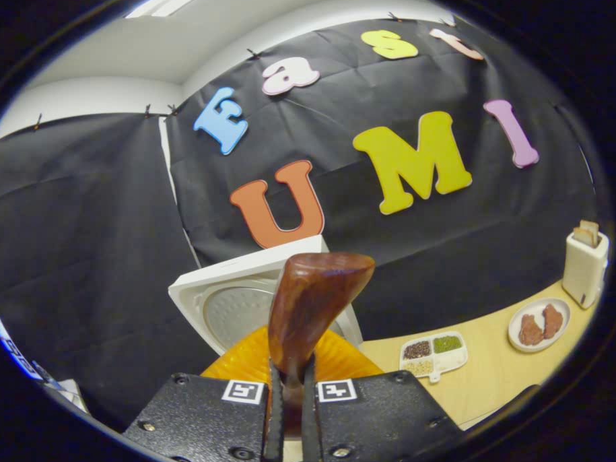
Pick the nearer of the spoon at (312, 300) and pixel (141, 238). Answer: The spoon at (312, 300)
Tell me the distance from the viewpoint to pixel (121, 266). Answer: 61.5 cm
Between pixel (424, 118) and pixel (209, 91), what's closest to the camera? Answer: Pixel (424, 118)
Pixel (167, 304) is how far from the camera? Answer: 65.2 cm
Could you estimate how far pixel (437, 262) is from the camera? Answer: 60.2 cm
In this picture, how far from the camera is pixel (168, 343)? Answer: 64.5 cm
